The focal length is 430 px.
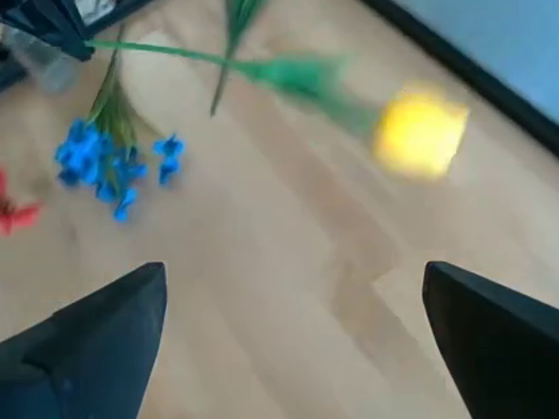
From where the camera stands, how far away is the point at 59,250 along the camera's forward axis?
50.1 centimetres

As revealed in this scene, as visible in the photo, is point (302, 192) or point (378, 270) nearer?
point (378, 270)

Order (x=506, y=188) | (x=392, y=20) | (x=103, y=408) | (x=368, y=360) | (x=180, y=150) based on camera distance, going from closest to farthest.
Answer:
(x=103, y=408)
(x=368, y=360)
(x=506, y=188)
(x=180, y=150)
(x=392, y=20)

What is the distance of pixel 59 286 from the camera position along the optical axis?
48.1 centimetres

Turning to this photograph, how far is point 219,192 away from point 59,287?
0.699 ft

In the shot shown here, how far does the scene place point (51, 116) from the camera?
1.940ft

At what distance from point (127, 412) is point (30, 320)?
1.524 feet

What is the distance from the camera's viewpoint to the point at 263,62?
581 mm

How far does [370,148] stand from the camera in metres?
0.506

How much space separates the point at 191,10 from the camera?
64.3 cm

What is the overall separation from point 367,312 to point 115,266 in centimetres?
28.0

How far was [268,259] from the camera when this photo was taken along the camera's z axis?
0.465 metres

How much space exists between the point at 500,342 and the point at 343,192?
409mm

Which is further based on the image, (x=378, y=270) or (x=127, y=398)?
(x=378, y=270)

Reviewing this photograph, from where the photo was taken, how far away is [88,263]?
488mm

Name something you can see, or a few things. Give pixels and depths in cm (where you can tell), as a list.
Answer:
- yellow bloom (422, 134)
- stem (160, 50): 61.6 cm

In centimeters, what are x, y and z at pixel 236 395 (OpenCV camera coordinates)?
(-4.2, 17.8, 41.2)

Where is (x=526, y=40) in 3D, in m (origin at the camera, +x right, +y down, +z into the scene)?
(0.867, -0.596, 1.580)
